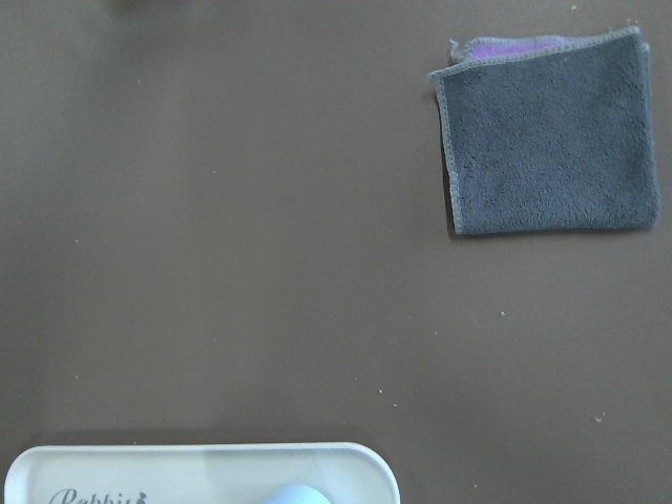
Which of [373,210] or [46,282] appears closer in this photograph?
[373,210]

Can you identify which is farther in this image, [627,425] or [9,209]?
[9,209]

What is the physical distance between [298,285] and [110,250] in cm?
15.9

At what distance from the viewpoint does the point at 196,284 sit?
1.205 feet

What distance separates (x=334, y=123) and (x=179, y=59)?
142 millimetres

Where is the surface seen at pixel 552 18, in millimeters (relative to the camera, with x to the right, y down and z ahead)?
(144, -156, 325)

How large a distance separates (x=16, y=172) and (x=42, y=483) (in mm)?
256

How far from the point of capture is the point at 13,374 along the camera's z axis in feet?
1.305

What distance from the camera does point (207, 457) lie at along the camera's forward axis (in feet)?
1.153

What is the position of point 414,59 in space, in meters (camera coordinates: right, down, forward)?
(0.054, -0.135, 0.344)

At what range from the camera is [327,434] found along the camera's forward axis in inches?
13.20

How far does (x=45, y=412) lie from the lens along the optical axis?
0.387 m

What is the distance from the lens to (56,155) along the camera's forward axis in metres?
0.406

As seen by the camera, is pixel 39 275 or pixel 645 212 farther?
pixel 39 275

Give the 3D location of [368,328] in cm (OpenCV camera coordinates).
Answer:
(2.1, 5.4, 33.5)

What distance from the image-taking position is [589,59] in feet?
1.012

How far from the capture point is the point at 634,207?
0.293 metres

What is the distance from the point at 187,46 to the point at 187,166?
0.320 feet

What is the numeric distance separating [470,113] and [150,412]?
0.316 metres

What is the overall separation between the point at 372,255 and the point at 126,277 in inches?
7.69

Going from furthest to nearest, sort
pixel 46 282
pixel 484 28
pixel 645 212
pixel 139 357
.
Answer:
pixel 46 282 → pixel 139 357 → pixel 484 28 → pixel 645 212

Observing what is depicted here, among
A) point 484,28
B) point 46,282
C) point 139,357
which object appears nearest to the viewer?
point 484,28

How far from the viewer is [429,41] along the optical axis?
0.342 meters
